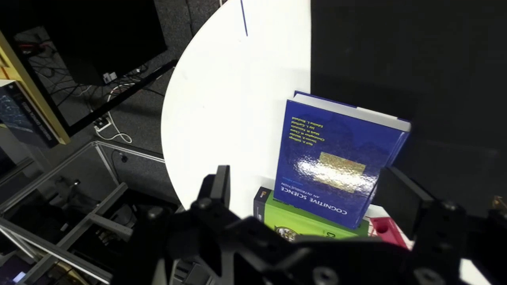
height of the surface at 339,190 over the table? 3.7 cm
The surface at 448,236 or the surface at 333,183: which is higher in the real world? The surface at 448,236
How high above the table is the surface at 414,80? 0.0 cm
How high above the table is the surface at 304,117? 3.4 cm
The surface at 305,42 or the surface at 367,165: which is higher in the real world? The surface at 367,165
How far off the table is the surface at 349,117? 3.4 cm
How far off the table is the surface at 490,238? 31.1 cm
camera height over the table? 40.0 cm
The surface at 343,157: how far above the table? 3.6 cm
